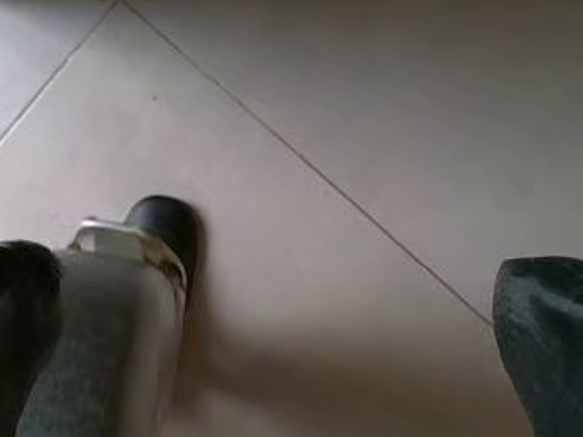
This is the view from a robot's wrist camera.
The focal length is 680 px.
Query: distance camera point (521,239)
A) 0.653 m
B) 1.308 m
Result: A
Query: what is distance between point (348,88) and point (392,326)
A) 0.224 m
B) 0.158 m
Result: A
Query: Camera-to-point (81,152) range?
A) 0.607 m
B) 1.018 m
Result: A
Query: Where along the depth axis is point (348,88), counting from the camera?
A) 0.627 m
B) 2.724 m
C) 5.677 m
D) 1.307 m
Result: A
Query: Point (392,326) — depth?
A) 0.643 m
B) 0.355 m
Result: A
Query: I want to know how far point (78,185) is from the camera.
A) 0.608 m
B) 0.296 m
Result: A
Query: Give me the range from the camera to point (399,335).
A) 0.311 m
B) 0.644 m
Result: B
